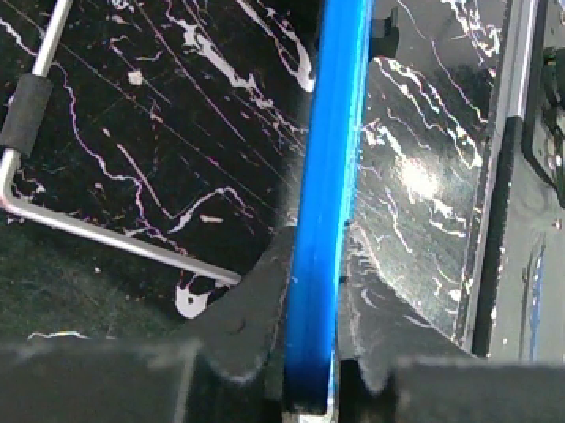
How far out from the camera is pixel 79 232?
21.8 cm

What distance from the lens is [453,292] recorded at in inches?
15.53

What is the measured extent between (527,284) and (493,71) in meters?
0.170

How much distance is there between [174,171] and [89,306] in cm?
6.2

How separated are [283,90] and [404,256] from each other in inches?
4.96

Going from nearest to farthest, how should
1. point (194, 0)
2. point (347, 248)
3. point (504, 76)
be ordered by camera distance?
point (347, 248), point (194, 0), point (504, 76)

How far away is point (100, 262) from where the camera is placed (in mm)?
223

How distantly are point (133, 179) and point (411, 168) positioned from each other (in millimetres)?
194

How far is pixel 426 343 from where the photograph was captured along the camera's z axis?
0.084 m

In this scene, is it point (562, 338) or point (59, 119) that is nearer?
point (59, 119)

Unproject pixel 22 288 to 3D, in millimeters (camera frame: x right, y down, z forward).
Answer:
(-83, 24, 204)

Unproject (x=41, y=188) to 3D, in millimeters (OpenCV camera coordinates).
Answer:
(-80, -8, 211)

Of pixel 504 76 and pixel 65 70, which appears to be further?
pixel 504 76

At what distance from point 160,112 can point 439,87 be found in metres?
0.230

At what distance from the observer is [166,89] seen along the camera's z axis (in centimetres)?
25.0

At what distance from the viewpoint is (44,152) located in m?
0.213

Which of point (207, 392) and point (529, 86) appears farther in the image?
point (529, 86)

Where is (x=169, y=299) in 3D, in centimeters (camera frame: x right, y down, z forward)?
(-4.3, 3.3, 24.3)

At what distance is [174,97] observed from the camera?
0.828 feet

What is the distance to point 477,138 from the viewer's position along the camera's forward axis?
1.454 feet

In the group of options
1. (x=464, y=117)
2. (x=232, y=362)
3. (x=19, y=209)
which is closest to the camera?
(x=232, y=362)

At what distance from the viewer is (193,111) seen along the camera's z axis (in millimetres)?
259

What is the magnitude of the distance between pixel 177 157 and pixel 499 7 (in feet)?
1.210
